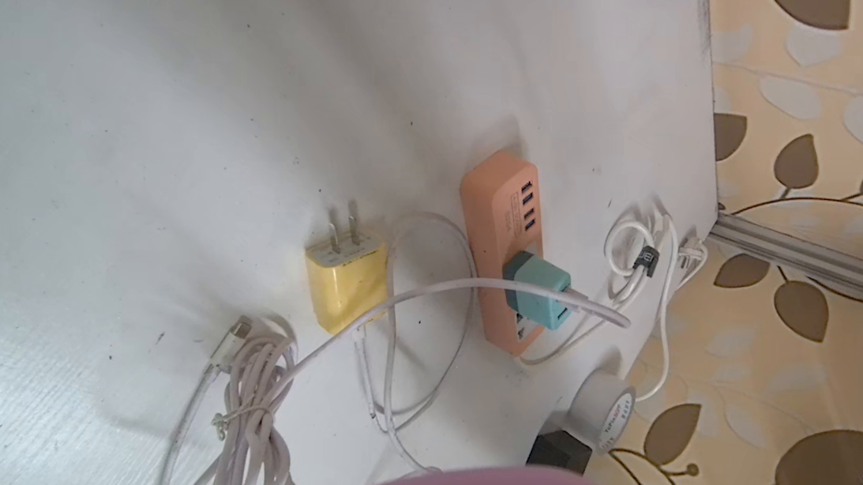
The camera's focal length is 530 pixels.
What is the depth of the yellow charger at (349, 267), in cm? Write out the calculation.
Real size ≈ 4.5 cm
Endpoints: (307, 275), (388, 260)
Size in pixels = sqrt((388 - 307)^2 + (275 - 260)^2) = 82 px
Depth = focal length * real size / size in pixels = 530 * 4.5 / 82 = 29.1 cm
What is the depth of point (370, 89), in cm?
28.4
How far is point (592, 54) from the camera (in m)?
0.427
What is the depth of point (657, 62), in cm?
51.3
